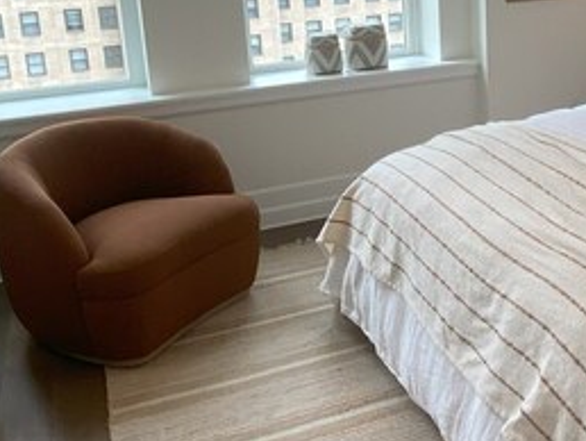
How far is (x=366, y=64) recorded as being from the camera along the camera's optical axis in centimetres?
351

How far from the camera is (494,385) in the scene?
1.60 meters

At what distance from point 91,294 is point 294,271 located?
919 millimetres

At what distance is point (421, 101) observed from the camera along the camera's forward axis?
11.8 feet

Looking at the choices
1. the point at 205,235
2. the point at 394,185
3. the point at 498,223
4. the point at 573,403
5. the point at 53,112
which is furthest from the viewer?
the point at 53,112

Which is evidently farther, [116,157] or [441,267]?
[116,157]

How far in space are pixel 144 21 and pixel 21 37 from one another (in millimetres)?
545

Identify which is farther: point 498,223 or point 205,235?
point 205,235

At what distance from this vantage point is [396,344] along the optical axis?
2207 mm

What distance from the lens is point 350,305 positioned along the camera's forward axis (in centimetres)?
255

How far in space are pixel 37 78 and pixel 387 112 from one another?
1.57 meters

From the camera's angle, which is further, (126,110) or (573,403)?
(126,110)

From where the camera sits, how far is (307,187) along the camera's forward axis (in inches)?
142

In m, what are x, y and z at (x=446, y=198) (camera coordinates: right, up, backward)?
(0.42, 0.06, -2.01)

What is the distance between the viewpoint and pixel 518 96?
3663 mm

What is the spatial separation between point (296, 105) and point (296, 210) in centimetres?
51

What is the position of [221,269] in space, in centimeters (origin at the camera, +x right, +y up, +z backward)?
(-23, -16, -276)

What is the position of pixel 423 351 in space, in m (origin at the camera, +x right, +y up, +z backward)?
(0.35, -0.34, -2.01)

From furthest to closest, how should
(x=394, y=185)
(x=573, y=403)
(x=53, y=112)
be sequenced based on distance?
(x=53, y=112) → (x=394, y=185) → (x=573, y=403)

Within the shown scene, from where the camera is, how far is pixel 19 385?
2.66 m

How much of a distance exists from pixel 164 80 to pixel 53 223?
3.63 ft

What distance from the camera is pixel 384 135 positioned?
3.62 m

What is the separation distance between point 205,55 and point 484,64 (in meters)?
1.36
